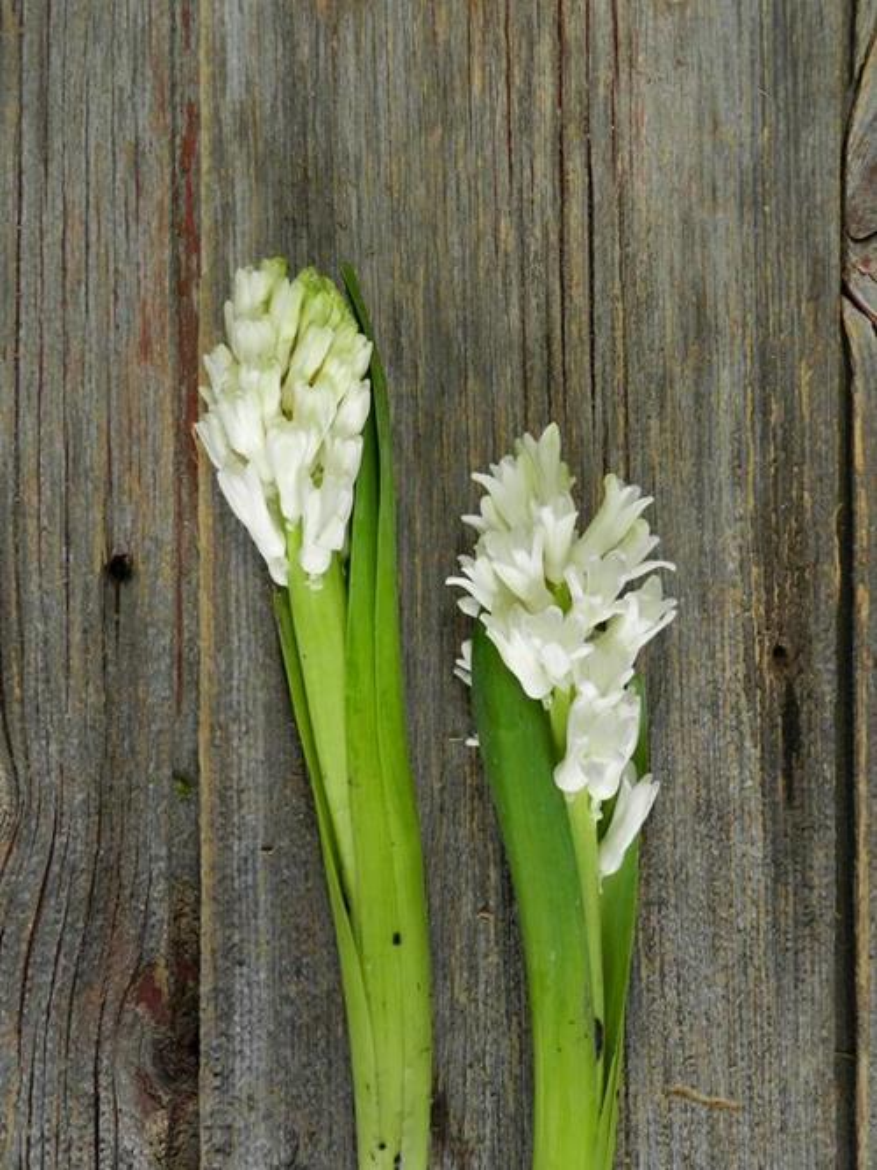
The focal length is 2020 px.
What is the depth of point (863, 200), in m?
0.577
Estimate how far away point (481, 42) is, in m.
0.575
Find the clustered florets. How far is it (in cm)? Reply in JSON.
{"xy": [569, 614], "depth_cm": 50.1}
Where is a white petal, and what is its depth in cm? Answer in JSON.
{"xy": [255, 516], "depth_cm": 51.8}
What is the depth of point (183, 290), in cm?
57.7
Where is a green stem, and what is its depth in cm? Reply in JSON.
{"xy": [327, 690], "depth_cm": 53.1}
